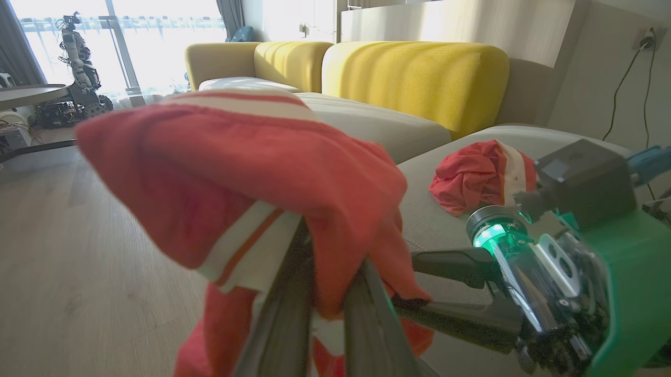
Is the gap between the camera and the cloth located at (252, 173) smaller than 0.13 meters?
yes

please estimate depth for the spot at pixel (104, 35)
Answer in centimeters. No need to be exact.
255 centimeters

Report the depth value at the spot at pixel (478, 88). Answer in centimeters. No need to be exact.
104 centimeters

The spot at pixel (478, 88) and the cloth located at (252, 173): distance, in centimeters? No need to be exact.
121 centimeters

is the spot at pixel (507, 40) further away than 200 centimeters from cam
no

